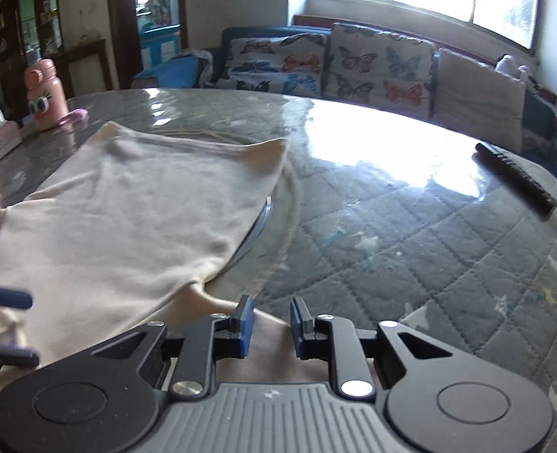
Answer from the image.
Q: please estimate depth for the shirt located at 124,215
Tell me briefly.
A: Somewhere near 243 millimetres.
Q: please estimate depth for the pink bottle located at 45,93
Tell me briefly.
A: Somewhere near 389 millimetres.
Q: please estimate depth for the point at 73,306
Tell me briefly.
A: Somewhere near 165 millimetres.
Q: please estimate depth for the point at 192,64
Tell me briefly.
A: Somewhere near 1425 millimetres.
Q: please estimate depth for the point at 405,230
Tell me briefly.
A: Somewhere near 238 millimetres.
